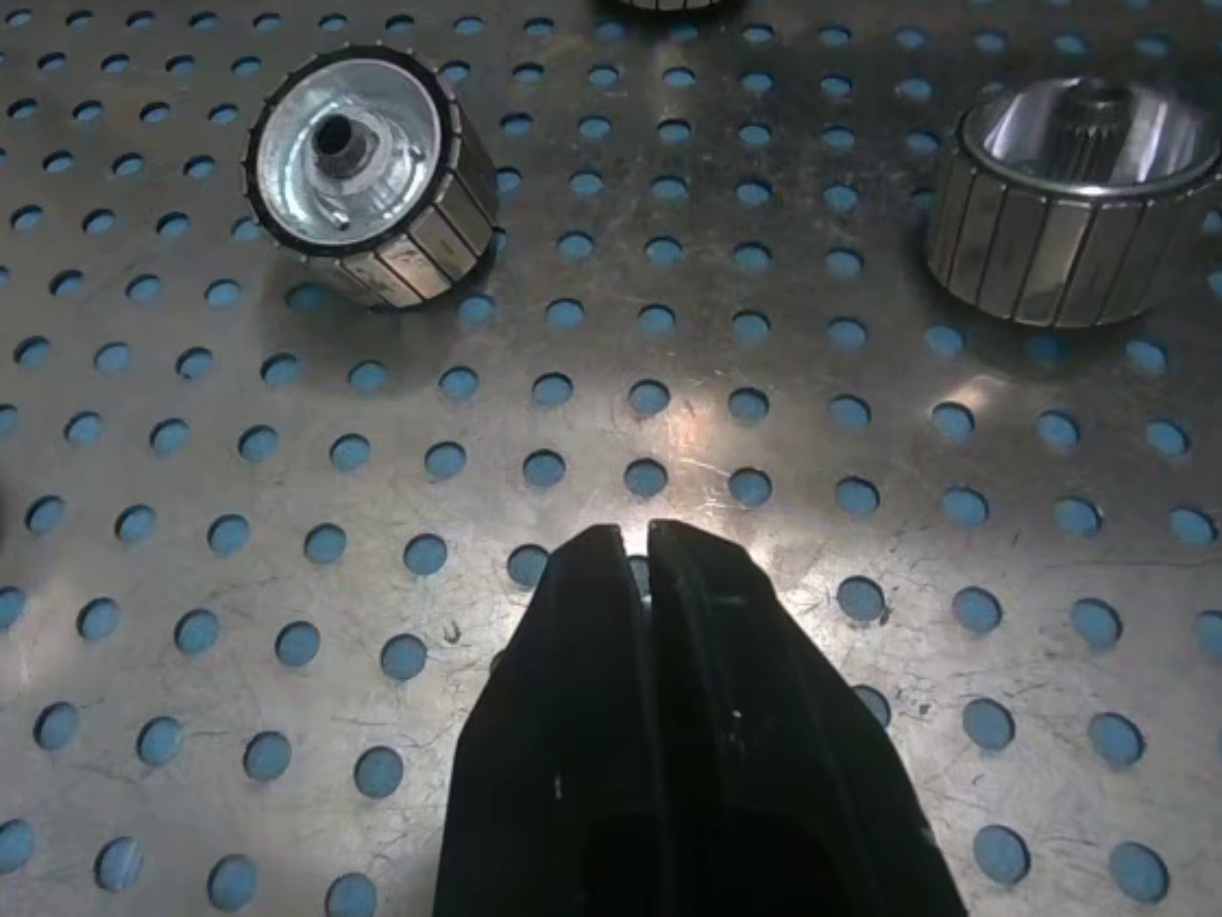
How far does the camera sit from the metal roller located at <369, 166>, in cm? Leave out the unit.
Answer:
13.2
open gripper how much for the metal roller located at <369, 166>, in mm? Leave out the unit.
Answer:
43
